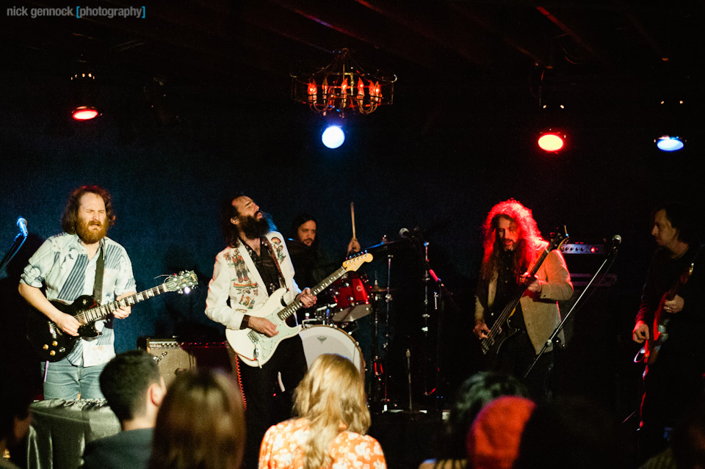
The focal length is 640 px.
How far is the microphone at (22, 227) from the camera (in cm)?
515.6
